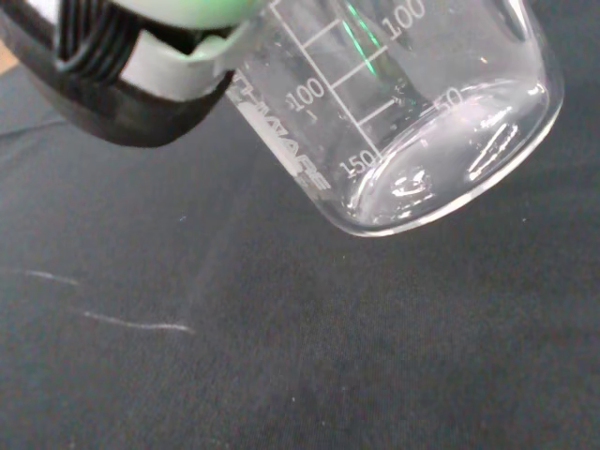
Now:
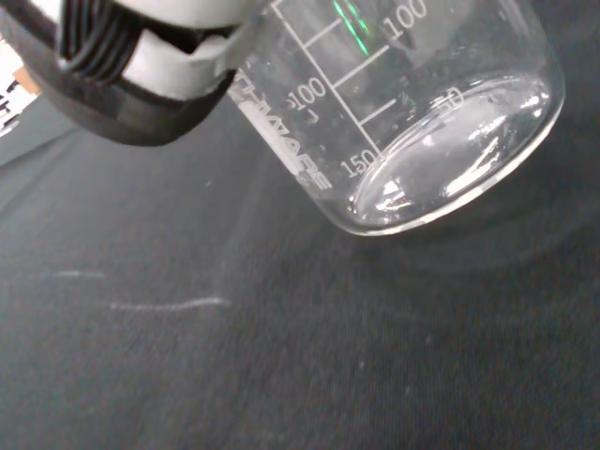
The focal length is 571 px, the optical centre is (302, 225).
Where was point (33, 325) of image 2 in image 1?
[4, 317]
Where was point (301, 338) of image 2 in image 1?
[252, 373]
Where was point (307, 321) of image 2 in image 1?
[259, 359]
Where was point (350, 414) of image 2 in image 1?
[284, 438]
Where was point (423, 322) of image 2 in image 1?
[348, 376]
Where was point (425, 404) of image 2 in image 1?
[340, 438]
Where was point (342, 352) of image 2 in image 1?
[284, 389]
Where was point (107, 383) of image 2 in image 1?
[78, 383]
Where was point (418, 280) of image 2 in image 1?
[350, 342]
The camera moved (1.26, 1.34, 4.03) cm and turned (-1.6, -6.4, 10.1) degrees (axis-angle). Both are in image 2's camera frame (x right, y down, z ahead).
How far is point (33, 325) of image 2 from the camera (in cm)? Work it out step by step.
Same point in image 1: (4, 317)
Lens distortion: small
Corrected for the turn = (4, 317) rotated by (1.6, 6.4, -10.1) degrees = (100, 339)
Disparity in x = 100 - 33 = 67 px
Pixels from centre = 100 - 302 = -202 px
Depth = (focal length * move right - pixels from centre * move ahead) / disparity = (571 * 1.26 - (-202) * 4.03) / 67 = (719.46 - (-814.06)) / 67 = 1533.52 / 67 = 22.9 cm
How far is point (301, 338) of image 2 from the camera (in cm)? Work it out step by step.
Same point in image 1: (252, 373)
Lens distortion: small
Corrected for the turn = (252, 373) rotated by (1.6, 6.4, -10.1) degrees = (341, 357)
Disparity in x = 341 - 301 = 40 px
Pixels from centre = 341 - 302 = 39 px
Depth = (focal length * move right - pixels from centre * move ahead) / disparity = (571 * 1.26 - 39 * 4.03) / 40 = (719.46 - 157.17) / 40 = 562.29 / 40 = 14.1 cm
